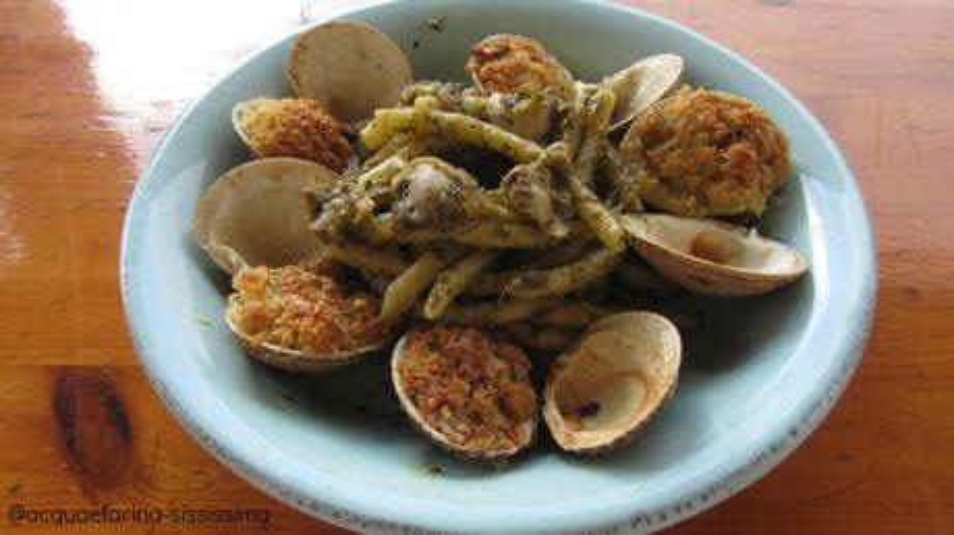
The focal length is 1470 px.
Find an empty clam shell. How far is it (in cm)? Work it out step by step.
Position in the image: (714, 256)
Edge pixels: (627, 233), (801, 274)
Span in the image = sqrt((801 - 627)**2 + (274 - 233)**2) = 179 px
Real span ~ 5.6 cm
Depth = focal length * real span / span in the image = 1470 * 5.6 / 179 = 46.0 cm
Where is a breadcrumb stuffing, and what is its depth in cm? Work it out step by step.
Position in the image: (708, 154)
Edge pixels: (625, 146), (789, 164)
Span in the image = sqrt((789 - 625)**2 + (164 - 146)**2) = 165 px
Real span ~ 5.3 cm
Depth = focal length * real span / span in the image = 1470 * 5.3 / 165 = 47.2 cm
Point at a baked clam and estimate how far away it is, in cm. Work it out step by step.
Position in the image: (283, 268)
Edge pixels: (233, 169), (330, 368)
Span in the image = sqrt((330 - 233)**2 + (368 - 169)**2) = 221 px
Real span ~ 6.9 cm
Depth = focal length * real span / span in the image = 1470 * 6.9 / 221 = 45.9 cm
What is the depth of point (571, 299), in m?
0.460
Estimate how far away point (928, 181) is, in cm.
53.9
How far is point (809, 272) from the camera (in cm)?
45.1
